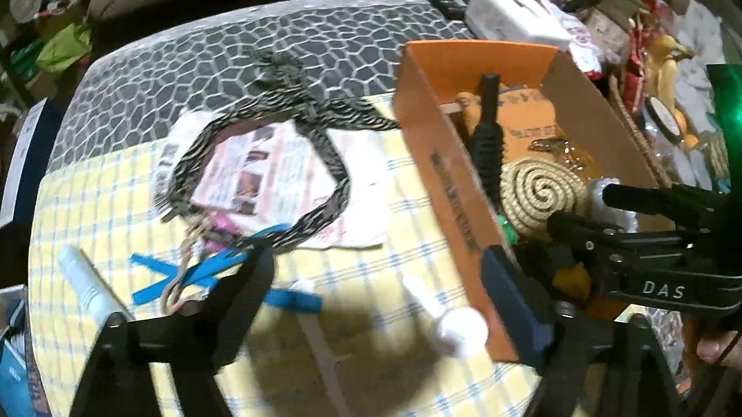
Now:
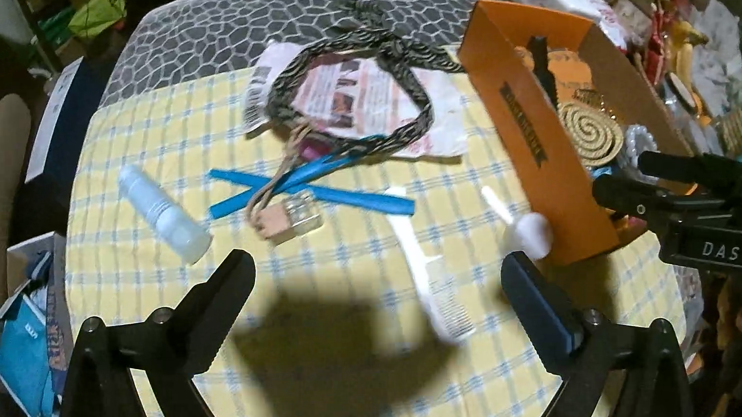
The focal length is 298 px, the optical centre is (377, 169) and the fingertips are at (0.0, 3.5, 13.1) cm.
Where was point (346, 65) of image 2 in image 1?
[260, 133]
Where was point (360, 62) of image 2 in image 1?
[275, 128]
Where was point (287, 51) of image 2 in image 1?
[198, 123]
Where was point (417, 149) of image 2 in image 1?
[327, 237]
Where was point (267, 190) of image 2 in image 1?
[176, 283]
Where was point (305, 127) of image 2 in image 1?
[197, 226]
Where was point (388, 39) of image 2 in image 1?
[302, 101]
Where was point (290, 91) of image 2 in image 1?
[191, 176]
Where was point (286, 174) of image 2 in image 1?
[192, 268]
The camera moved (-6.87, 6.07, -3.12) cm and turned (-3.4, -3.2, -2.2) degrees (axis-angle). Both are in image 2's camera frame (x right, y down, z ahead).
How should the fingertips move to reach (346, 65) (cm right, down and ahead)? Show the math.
Same point in image 1: (260, 133)
Lens distortion: too large to triangulate
Estimated depth: about 32.9 cm
Right of the camera: about -3.5 cm
Down from the camera: about -12.1 cm
From the fingertips = (right, down, depth) - fingertips = (-3.5, -12.1, 32.9) - (0.0, 3.5, 13.1) = (-3.5, -15.6, 19.8) cm
Between the fingers? no
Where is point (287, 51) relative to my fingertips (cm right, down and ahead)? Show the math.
Same point in image 1: (198, 123)
Lens distortion: too large to triangulate
Estimated depth: about 30.0 cm
Right of the camera: about -9.9 cm
Down from the camera: about -13.0 cm
From the fingertips = (right, down, depth) - fingertips = (-9.9, -13.0, 30.0) - (0.0, 3.5, 13.1) = (-9.9, -16.5, 16.9) cm
Between the fingers? no
